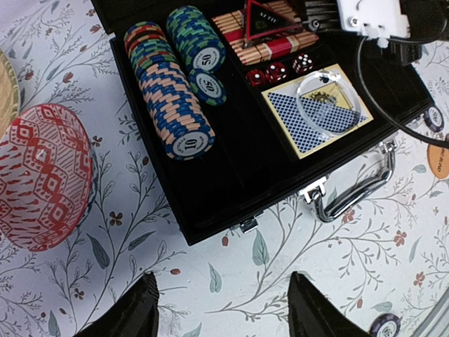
- is the silver handle near (313, 193) left of the jaws
- Nope
- How far ahead, along the approach direction, is the silver handle near (313, 193) from the gripper fingers?
- 3.4 inches
